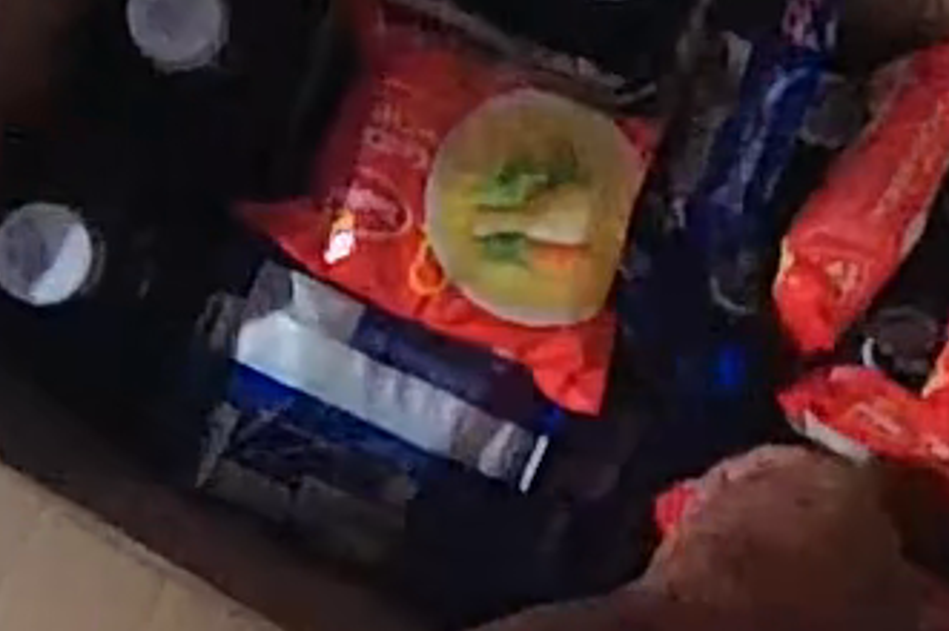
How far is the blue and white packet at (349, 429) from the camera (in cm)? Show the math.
Edge pixels: (200, 322), (531, 486)
True size ≈ 12.2 cm
Size in pixels = √((531 − 200)² + (486 − 322)²) = 369 px
Focal length ≈ 1610 px
Depth = focal length × true size ÷ size in pixels = 1610 × 12.2 ÷ 369 = 53.2 cm
